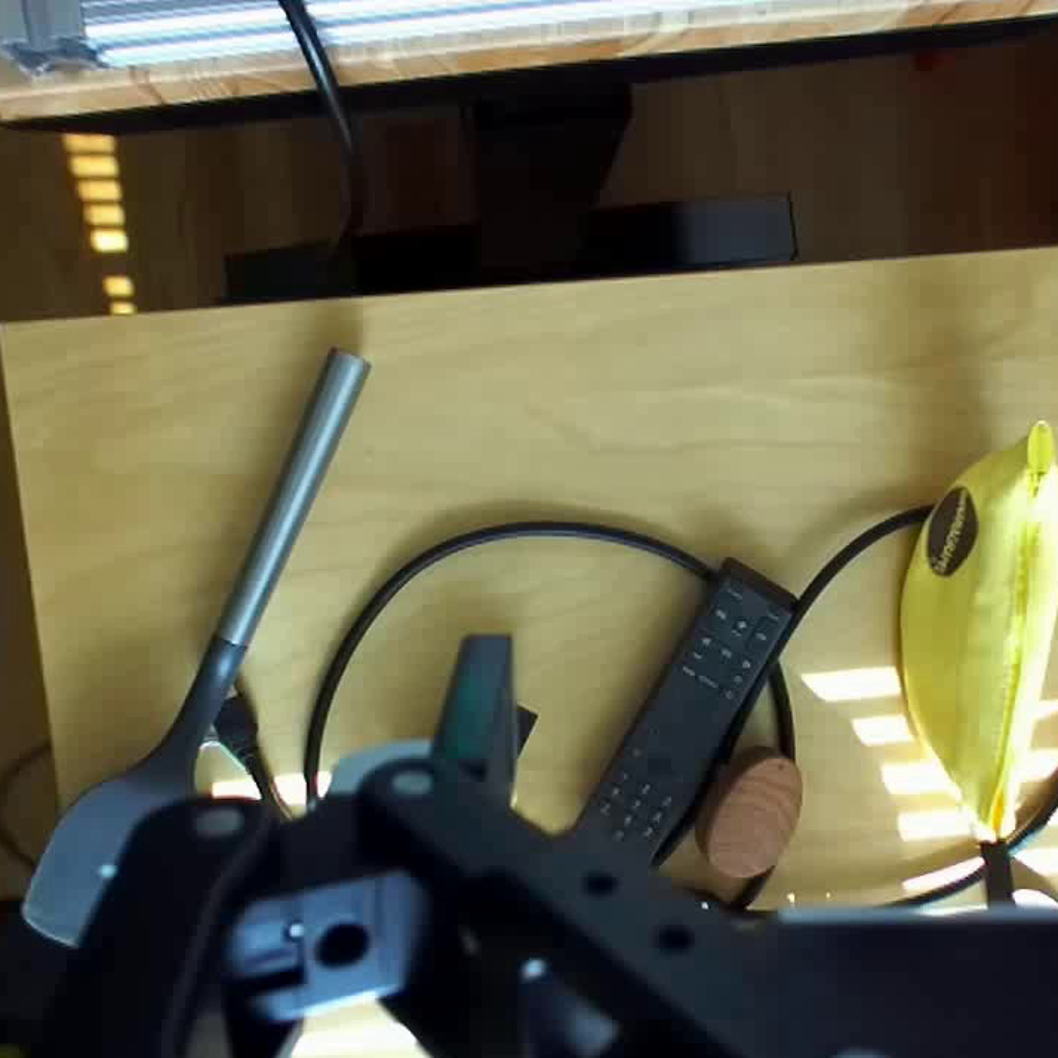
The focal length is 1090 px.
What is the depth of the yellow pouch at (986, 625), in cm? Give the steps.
Actual size ≈ 8.1 cm
Opposite edges: (898, 608), (1052, 639)
Size in the image = √((1052 − 898)² + (639 − 608)²) = 157 px
Distance = focal length × actual size / size in the image = 1090 × 8.1 / 157 = 56.2 cm
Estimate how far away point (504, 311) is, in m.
0.575
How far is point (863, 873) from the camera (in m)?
0.617
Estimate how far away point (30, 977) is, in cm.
128.5
